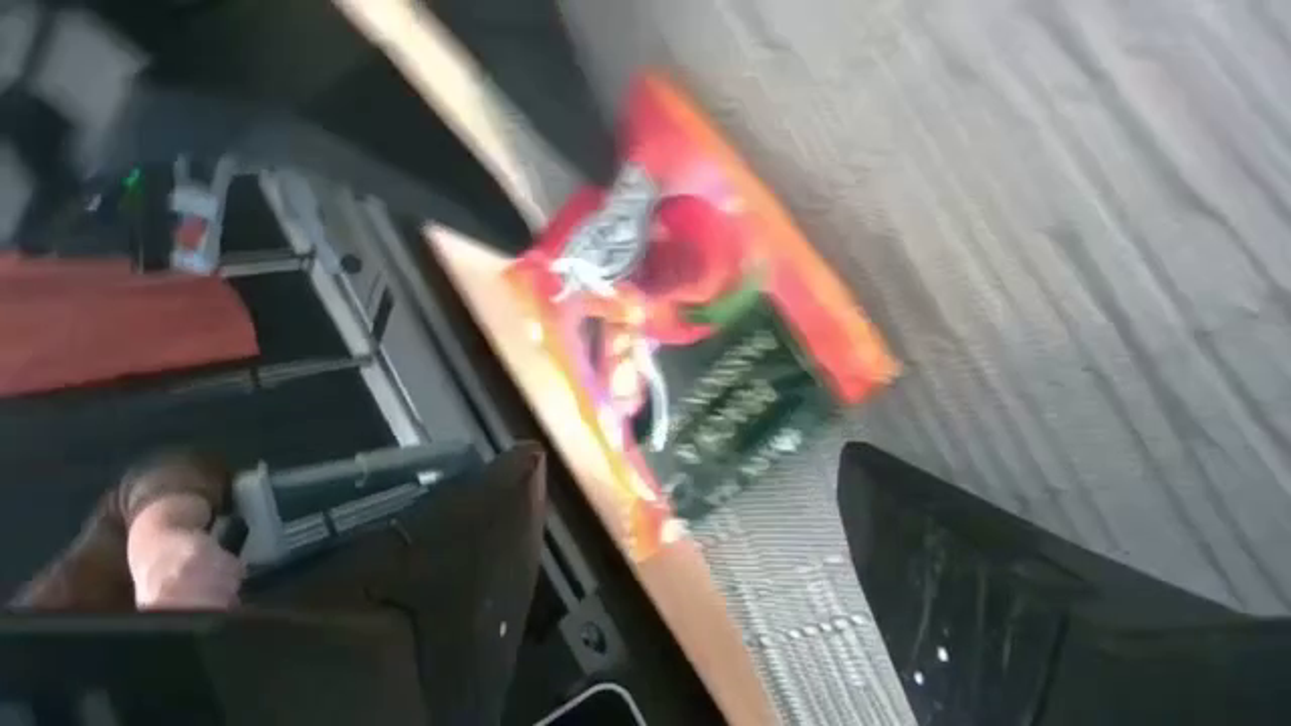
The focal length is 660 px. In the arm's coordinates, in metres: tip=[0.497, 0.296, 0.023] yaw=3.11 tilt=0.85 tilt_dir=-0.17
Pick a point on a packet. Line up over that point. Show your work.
Packet: at (694, 384)
Spot straight below the gripper: (754, 456)
Gap right in the picture: about -0.014 m
Gap up in the picture: about 0.011 m
Picture right, in the arm's axes = (cos(yaw), sin(yaw)) = (cos(3.11), sin(3.11)) = (-1.000, 0.032)
Picture up, in the arm's axes = (-sin(yaw), cos(yaw)) = (-0.032, -1.000)
Move = gap right * picture right + gap up * picture up = -0.014 * (-1.000, 0.032) + 0.011 * (-0.032, -1.000) = (0.014, -0.011) m
Target = tip + move = (0.497, 0.296) + (0.014, -0.011) = (0.511, 0.285) m
Length of the move = sqrt(0.014^2 + (-0.011)^2) = 0.018 m
Already lined up (within 0.02 m)? 0.018 < 0.02, so yes
